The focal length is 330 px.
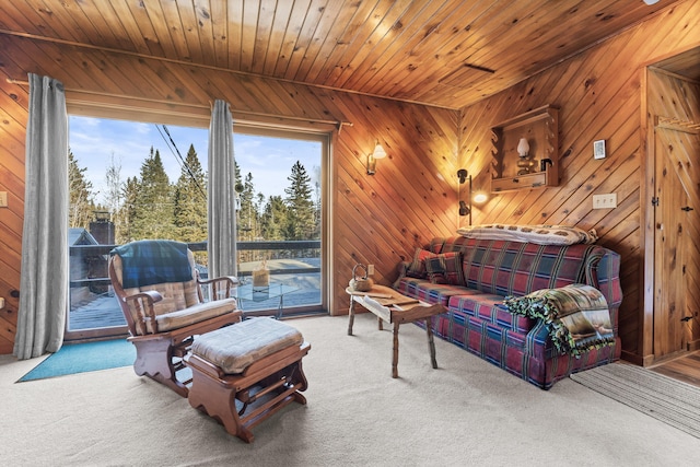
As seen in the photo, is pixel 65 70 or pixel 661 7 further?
pixel 65 70

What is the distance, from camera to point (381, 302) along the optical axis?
262cm

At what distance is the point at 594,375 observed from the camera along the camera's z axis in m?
2.39

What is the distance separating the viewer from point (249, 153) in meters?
3.73

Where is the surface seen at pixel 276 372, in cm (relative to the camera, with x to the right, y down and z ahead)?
(-44, 83, 196)

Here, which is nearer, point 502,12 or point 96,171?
point 502,12

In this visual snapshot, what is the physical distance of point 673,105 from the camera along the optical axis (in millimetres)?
2717

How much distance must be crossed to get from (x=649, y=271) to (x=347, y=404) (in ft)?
8.34

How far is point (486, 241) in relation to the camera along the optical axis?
3.62 meters

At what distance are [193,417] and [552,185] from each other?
3553 mm

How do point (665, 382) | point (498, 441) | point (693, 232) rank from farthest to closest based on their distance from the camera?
1. point (693, 232)
2. point (665, 382)
3. point (498, 441)

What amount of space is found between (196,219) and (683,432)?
13.1ft

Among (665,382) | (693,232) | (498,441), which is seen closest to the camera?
(498,441)

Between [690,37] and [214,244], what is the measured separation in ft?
13.7

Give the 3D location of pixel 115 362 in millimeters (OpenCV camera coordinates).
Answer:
(-1899, 1045, 2664)

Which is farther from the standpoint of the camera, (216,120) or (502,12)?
(216,120)

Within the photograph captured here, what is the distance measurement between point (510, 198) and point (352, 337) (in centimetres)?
242

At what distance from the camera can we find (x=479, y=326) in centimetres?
273

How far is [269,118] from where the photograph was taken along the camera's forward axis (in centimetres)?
359

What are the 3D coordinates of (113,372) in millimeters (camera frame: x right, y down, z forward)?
(-1786, 1048, 2482)

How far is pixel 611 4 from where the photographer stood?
2383 millimetres

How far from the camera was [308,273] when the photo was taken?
158 inches

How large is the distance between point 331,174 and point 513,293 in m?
2.32
